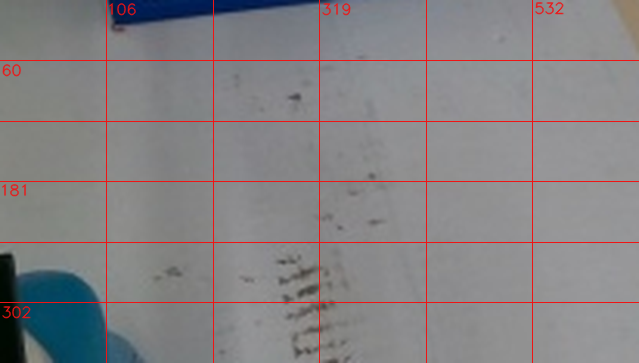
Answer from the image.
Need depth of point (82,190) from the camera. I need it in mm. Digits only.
411
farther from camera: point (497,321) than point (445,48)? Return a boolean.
False
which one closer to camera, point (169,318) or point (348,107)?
point (169,318)
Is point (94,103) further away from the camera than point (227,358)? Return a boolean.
True
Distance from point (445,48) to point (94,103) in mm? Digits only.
243
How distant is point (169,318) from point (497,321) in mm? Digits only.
190
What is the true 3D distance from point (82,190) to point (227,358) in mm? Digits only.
141
